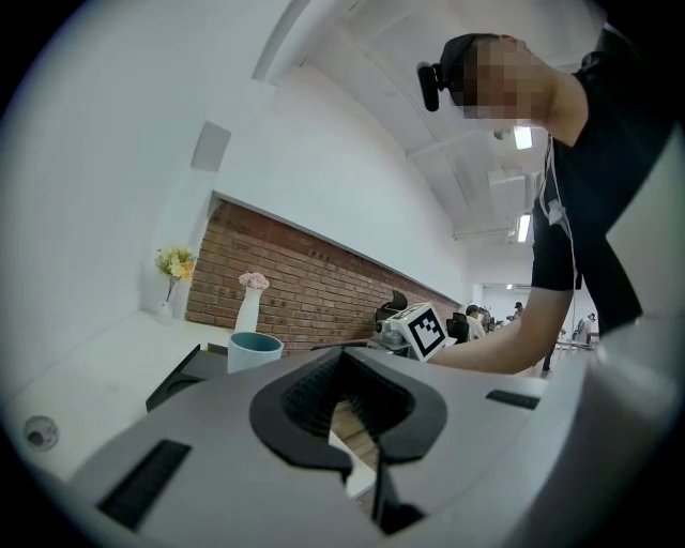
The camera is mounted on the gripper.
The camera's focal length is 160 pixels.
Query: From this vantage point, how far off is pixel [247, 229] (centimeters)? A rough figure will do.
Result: 86 cm.
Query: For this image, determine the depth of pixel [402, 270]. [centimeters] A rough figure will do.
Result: 167 cm.
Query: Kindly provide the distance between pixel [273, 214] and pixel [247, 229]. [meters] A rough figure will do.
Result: 0.19 m.
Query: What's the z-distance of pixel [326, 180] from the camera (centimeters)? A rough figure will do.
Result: 104 cm.
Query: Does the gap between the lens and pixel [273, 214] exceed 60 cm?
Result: Yes.
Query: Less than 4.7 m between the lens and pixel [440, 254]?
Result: Yes.
